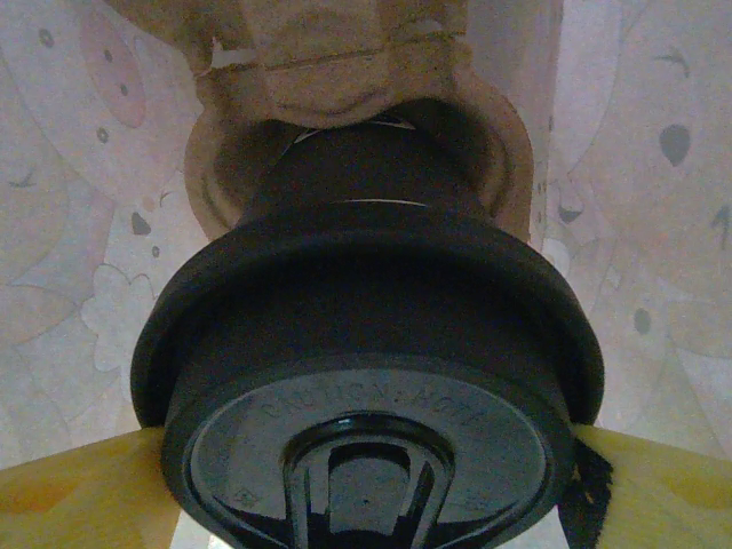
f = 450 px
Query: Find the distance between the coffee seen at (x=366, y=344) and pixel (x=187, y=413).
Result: Measured point to point, the coffee seen at (x=366, y=344) and pixel (x=187, y=413) are 3.0 cm apart.
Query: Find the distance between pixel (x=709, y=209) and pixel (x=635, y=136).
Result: Measured point to point, pixel (x=709, y=209) and pixel (x=635, y=136) are 2.3 cm apart.
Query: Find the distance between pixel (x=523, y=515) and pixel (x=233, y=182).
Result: Measured point to point, pixel (x=523, y=515) and pixel (x=233, y=182) are 11.5 cm apart.
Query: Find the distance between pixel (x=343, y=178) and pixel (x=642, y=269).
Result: Measured point to point, pixel (x=343, y=178) and pixel (x=642, y=269) are 6.4 cm apart.
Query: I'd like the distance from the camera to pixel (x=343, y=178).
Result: From the viewpoint of this photo, pixel (x=343, y=178) is 9.2 cm away.
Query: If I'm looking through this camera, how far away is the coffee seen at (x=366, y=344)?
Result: From where the picture was taken, the coffee seen at (x=366, y=344) is about 6.0 cm away.
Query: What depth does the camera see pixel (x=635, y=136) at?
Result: From the lens, pixel (x=635, y=136) is about 8.7 cm away.
